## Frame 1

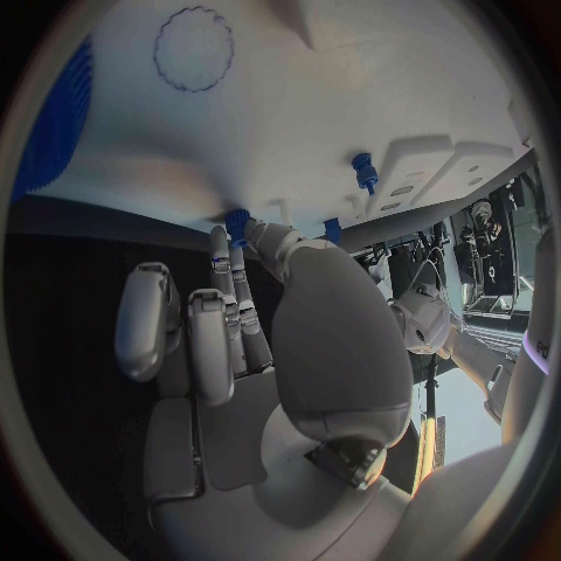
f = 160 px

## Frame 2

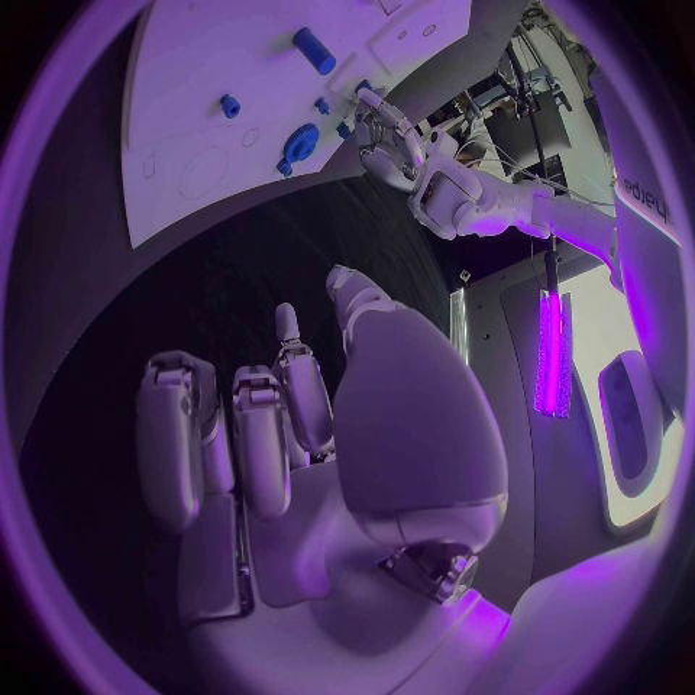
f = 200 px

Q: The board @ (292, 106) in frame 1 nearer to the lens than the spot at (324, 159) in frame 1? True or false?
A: True
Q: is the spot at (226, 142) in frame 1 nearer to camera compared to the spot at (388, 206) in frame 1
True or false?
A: True
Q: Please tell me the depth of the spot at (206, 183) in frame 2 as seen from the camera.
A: The depth is 16.9 cm.
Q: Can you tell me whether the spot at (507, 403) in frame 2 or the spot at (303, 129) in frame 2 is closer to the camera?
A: The spot at (303, 129) in frame 2 is closer to the camera.
